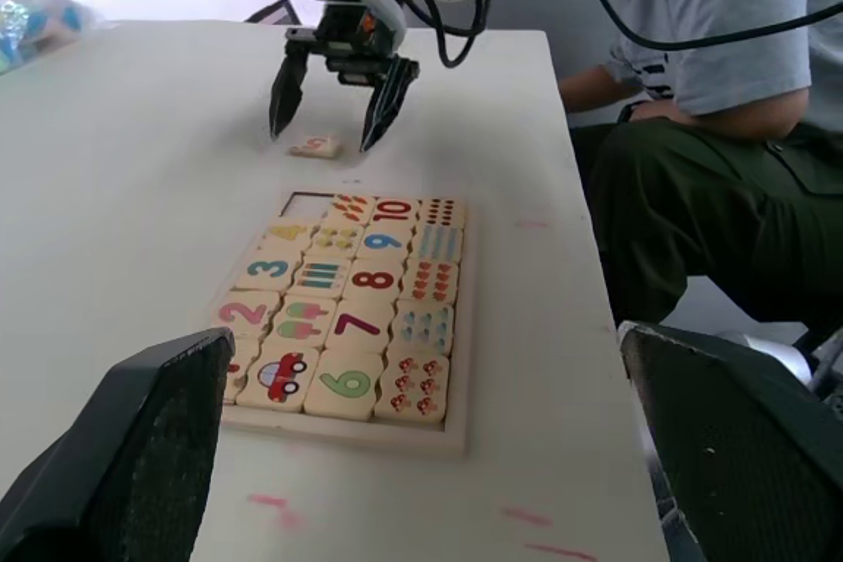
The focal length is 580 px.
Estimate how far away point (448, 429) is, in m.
0.225
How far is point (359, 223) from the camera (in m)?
0.345
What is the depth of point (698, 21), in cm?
79.9
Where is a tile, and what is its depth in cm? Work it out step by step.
Position in the image: (343, 387)
Endpoints: (313, 380), (374, 388)
Size in the image = √((374 − 313)² + (388 − 380)²) = 62 px
True size ≈ 2.6 cm
Distance from the camera = focal length × true size ÷ size in the image = 580 × 2.6 ÷ 62 = 24.3 cm
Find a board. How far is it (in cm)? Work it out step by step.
Position in the image: (363, 303)
Endpoints: (209, 312), (472, 327)
Size in the image = √((472 − 209)² + (327 − 312)²) = 263 px
True size ≈ 12.6 cm
Distance from the camera = focal length × true size ÷ size in the image = 580 × 12.6 ÷ 263 = 27.8 cm
